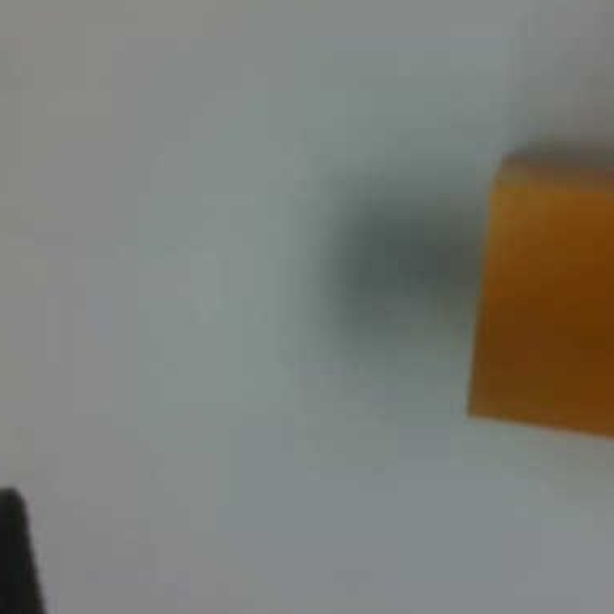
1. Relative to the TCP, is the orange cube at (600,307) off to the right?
yes
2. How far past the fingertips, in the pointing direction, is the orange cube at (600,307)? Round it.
5 centimeters
